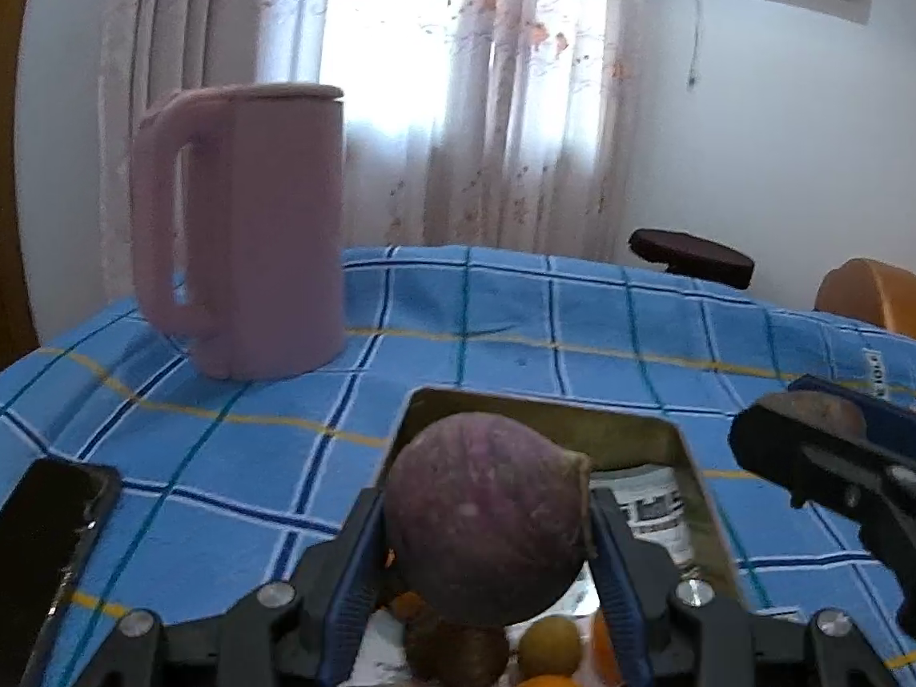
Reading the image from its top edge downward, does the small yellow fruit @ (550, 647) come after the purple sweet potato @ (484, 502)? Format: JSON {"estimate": "yes"}
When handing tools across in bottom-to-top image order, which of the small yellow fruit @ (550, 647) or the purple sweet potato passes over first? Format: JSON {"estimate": "the small yellow fruit"}
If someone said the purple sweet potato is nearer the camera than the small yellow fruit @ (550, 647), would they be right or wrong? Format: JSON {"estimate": "right"}
